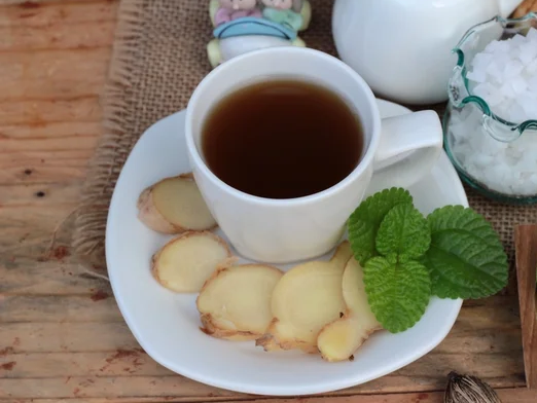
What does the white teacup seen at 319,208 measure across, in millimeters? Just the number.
86
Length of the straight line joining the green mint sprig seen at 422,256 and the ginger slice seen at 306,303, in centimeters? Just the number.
5.5
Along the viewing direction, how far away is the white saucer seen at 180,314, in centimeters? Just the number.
49.3
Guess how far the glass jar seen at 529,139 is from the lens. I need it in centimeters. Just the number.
52.0
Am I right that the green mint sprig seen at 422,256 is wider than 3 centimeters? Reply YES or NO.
YES
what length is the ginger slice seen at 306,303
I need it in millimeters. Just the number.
58
